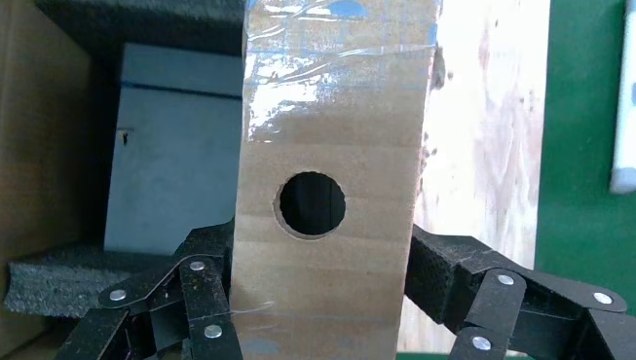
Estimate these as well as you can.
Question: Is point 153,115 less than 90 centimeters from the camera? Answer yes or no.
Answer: Yes.

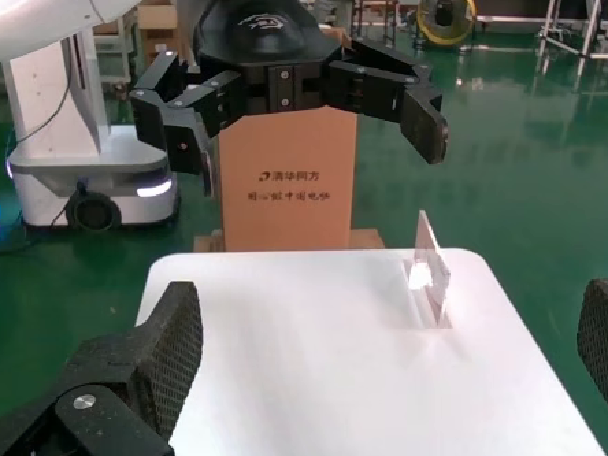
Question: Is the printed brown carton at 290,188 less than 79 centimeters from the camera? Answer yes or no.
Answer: No.

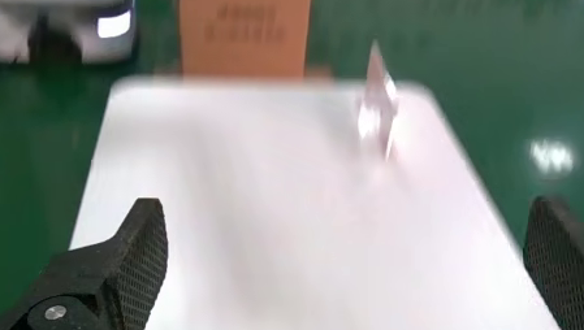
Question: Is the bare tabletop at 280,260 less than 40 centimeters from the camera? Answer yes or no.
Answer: No.

